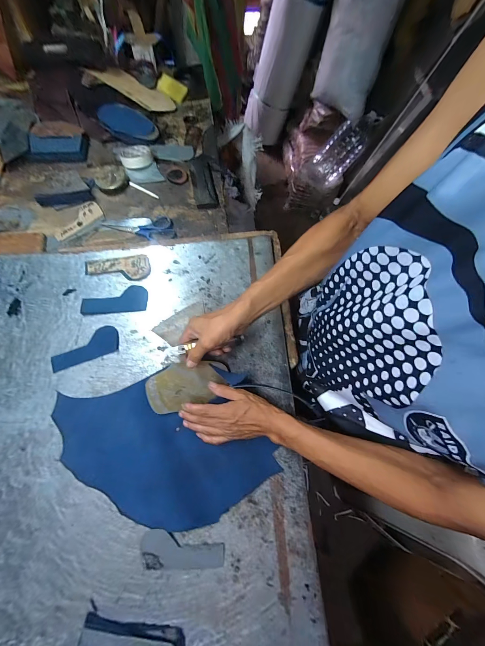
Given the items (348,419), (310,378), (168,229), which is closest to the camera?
(348,419)

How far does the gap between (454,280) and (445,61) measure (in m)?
1.448

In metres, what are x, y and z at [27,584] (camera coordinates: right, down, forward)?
(-0.326, 0.396, 0.378)

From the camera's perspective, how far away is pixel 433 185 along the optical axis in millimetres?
195

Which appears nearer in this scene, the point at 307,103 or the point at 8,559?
the point at 8,559

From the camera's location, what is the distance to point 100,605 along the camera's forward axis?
0.370 m

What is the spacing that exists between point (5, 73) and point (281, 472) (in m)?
1.245

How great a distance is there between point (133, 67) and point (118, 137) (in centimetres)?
26.9

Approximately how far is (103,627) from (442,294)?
23.82 inches

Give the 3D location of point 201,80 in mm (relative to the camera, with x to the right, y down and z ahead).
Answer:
(-142, -837, 861)

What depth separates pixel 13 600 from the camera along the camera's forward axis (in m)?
0.372

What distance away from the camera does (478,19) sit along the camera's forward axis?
897mm

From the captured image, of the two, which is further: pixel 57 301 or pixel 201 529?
pixel 57 301

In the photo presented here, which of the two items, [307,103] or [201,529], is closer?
[201,529]

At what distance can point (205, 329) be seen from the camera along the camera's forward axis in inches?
15.71

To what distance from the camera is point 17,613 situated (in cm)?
36.7

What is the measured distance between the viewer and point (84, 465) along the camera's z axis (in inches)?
16.80

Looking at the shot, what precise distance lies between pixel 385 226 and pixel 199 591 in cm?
56.2

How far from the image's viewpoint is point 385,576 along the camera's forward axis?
100.8 cm

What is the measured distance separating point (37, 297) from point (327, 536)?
4.896 ft

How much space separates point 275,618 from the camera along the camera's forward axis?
0.371 metres

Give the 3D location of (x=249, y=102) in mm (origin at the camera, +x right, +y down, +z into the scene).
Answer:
(51, -1535, 1736)

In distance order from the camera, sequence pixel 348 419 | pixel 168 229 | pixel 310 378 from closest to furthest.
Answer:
pixel 348 419 → pixel 310 378 → pixel 168 229
